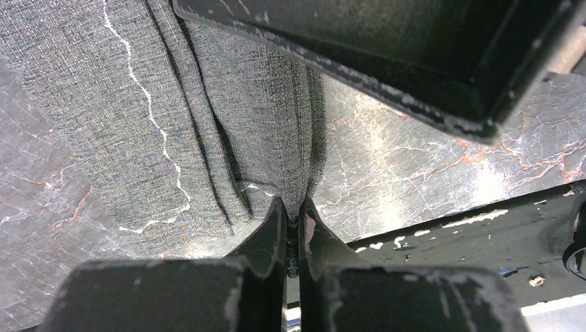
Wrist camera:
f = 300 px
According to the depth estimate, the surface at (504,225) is 9 in from the camera.
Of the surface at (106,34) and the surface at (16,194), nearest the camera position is the surface at (106,34).
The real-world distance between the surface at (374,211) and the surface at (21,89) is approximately 9 in.
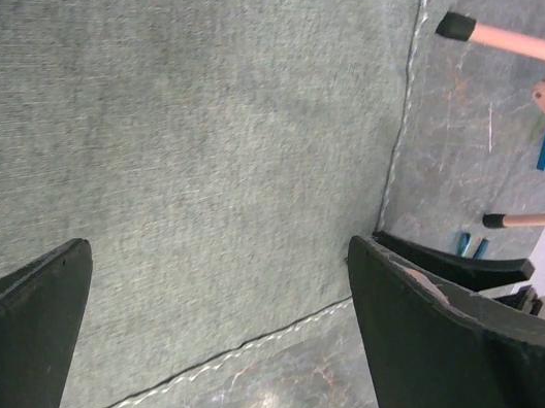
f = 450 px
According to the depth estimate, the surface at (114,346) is 11 in from the camera.
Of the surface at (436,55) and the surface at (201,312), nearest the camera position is the surface at (201,312).
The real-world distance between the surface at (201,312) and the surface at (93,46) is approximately 8 in.
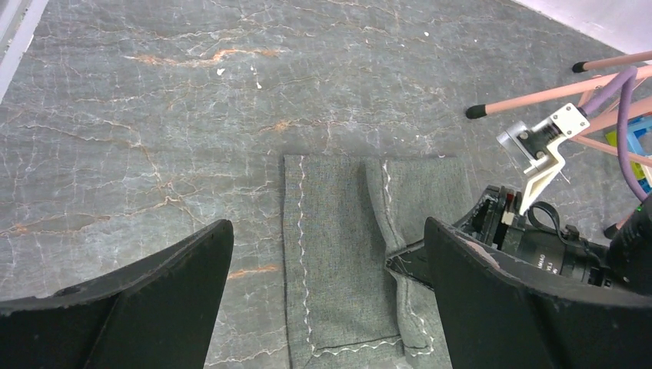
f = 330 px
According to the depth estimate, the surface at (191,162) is 14 in from the camera.
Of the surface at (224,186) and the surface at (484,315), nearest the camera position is the surface at (484,315).
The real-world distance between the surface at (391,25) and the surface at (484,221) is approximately 14 in.
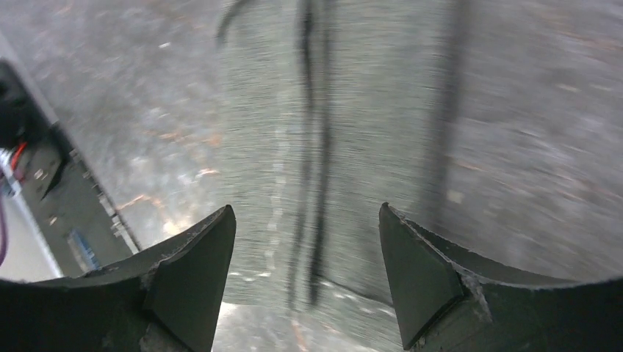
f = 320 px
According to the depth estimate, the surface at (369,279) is 8 in from the camera.
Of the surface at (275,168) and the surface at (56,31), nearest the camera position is the surface at (275,168).
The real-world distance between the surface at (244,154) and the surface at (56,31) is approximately 12 in.
